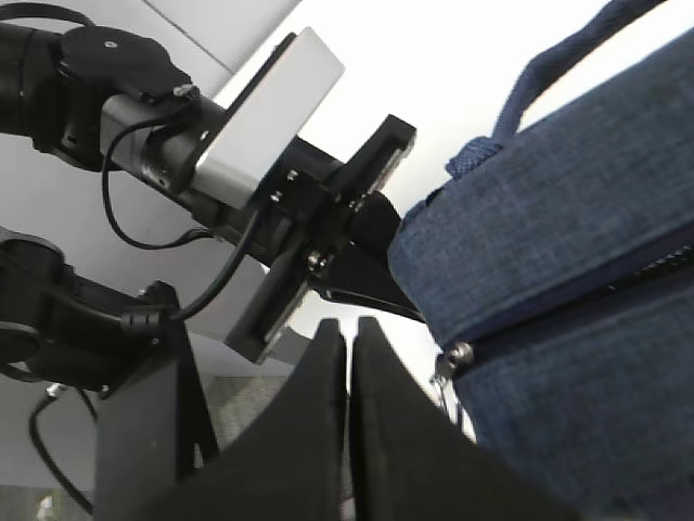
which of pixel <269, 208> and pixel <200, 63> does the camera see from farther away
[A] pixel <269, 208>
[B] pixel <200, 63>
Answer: B
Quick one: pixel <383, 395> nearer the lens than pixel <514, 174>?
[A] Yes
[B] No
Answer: A
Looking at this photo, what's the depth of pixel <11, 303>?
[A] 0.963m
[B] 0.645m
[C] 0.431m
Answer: C
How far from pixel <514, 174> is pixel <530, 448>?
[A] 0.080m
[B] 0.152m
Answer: A
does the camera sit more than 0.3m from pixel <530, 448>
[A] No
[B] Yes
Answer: A
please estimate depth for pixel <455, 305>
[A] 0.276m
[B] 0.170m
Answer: B
